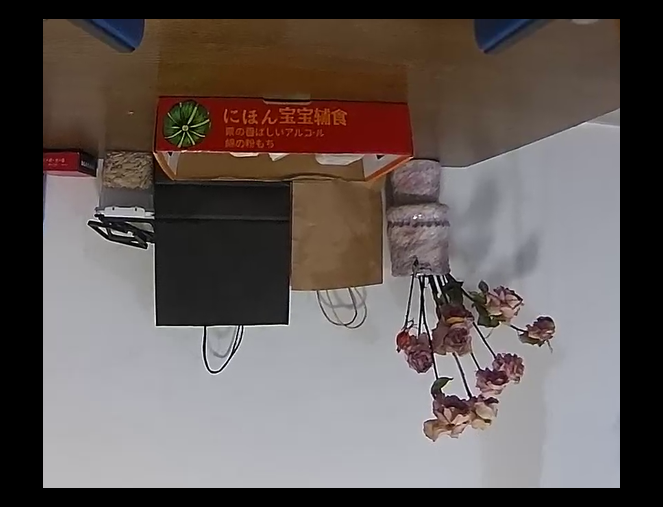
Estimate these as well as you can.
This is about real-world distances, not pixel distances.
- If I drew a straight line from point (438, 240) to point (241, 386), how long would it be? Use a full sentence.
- In the real scene, point (438, 240) and point (241, 386) are separated by 50.5 cm, point to point.
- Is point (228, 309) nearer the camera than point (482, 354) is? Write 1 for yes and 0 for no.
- 1
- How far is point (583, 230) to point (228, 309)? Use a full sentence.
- Taking depth into account, point (583, 230) and point (228, 309) are 97.1 cm apart.
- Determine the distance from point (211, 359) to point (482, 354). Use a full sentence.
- The estimated distance from point (482, 354) to point (211, 359) is 62.1 cm.
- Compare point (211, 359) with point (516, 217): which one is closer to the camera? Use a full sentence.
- Between point (516, 217) and point (211, 359), the nearer to the camera turns out to be point (211, 359).
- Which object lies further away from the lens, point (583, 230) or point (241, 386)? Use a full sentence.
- Of point (583, 230) and point (241, 386), the one farther from the camera is point (583, 230).
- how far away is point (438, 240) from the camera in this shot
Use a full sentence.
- Point (438, 240) is at a depth of 103.0 cm.
